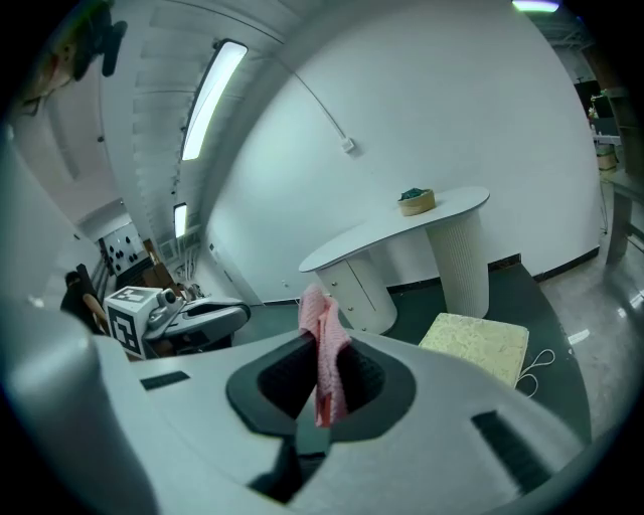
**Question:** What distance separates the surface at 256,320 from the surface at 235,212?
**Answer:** 2000 millimetres.

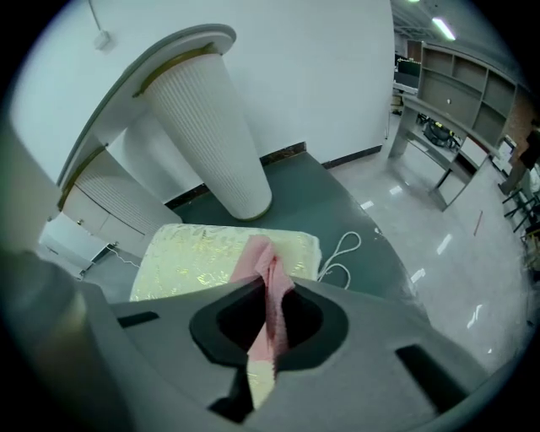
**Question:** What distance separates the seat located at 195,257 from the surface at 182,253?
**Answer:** 33 millimetres.

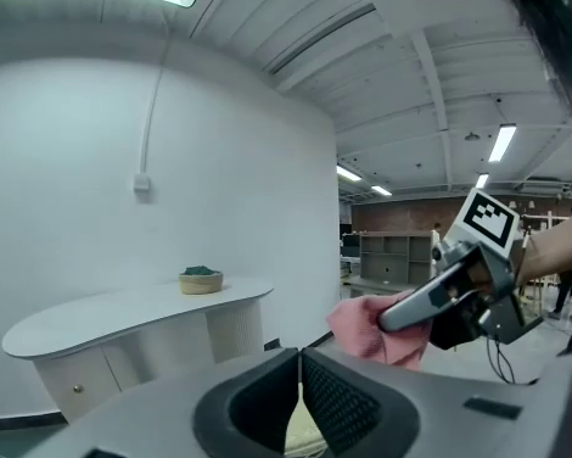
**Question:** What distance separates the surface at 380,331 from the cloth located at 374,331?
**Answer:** 7 millimetres.

